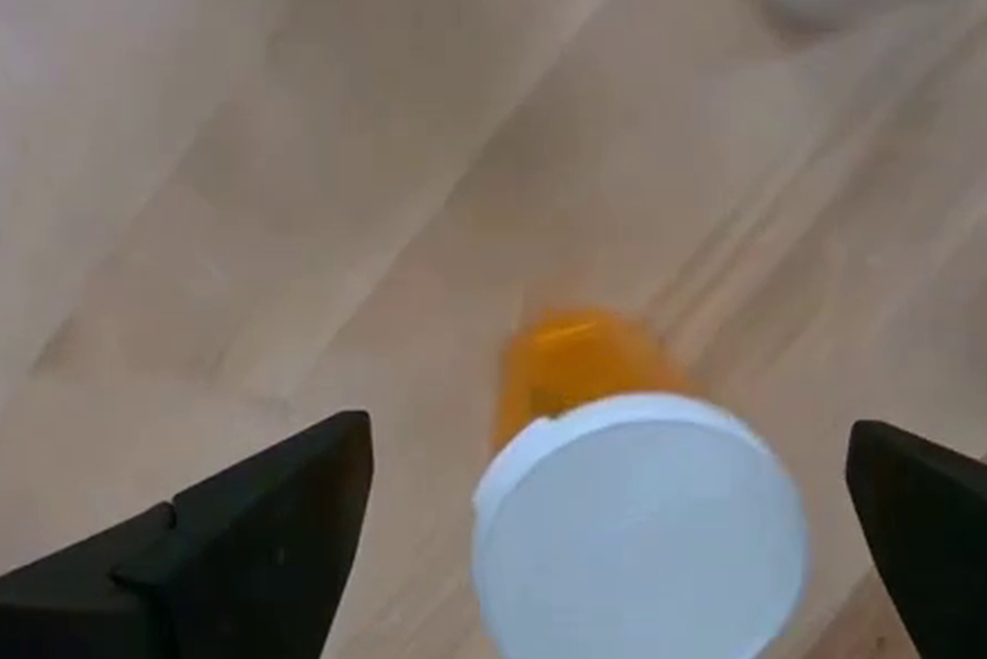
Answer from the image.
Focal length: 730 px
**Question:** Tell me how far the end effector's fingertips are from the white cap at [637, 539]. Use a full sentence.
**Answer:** From the fingertips, the distance to the white cap at [637, 539] comes to 19 mm.

